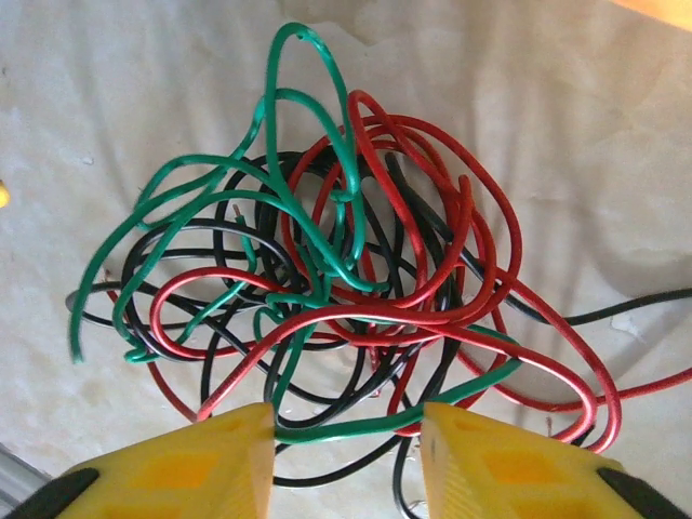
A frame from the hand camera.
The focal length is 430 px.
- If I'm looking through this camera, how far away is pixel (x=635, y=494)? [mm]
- about 57 millimetres
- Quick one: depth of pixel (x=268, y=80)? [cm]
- about 15.4 centimetres
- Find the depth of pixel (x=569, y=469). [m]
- about 0.064 metres
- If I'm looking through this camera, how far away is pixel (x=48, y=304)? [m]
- about 0.212 metres
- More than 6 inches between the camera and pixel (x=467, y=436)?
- no
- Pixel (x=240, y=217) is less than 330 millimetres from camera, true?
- yes
